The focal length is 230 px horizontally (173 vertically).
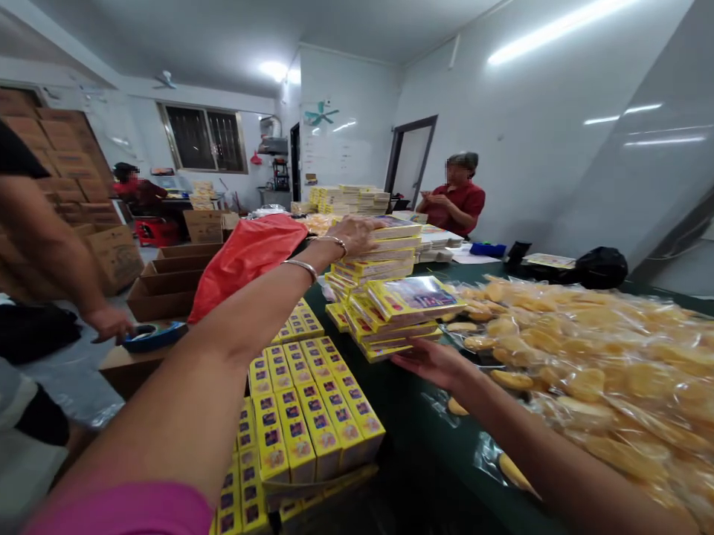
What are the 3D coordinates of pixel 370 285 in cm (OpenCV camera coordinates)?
(2.4, 4.4, 42.1)

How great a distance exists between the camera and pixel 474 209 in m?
1.629

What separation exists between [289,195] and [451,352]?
3988mm

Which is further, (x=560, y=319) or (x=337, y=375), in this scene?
(x=560, y=319)

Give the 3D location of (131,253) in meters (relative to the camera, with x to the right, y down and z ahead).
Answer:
(-2.059, -0.173, 1.950)

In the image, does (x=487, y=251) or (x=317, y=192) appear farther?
(x=317, y=192)

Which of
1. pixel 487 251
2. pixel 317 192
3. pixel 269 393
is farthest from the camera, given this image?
pixel 317 192

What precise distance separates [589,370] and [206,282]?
963mm

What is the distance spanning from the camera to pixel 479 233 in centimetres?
190.4

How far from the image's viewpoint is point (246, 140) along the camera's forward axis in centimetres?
396.6

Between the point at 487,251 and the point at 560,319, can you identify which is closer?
the point at 560,319

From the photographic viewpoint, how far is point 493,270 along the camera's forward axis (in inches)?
40.23

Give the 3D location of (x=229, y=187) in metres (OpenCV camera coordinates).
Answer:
(-2.610, -2.175, 4.551)

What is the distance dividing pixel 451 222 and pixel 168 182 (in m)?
4.656

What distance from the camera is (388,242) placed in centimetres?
43.2

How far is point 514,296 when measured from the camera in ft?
2.030

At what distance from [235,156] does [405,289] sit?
531.8 cm

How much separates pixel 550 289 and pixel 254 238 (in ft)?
3.129

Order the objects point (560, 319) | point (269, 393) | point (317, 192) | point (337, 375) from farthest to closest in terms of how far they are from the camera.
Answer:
1. point (317, 192)
2. point (560, 319)
3. point (337, 375)
4. point (269, 393)

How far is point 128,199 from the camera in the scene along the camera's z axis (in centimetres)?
241.6

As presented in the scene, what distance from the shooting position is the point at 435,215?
1.704 meters

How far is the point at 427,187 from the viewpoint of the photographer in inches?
115.28

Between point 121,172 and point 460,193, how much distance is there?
3258 mm
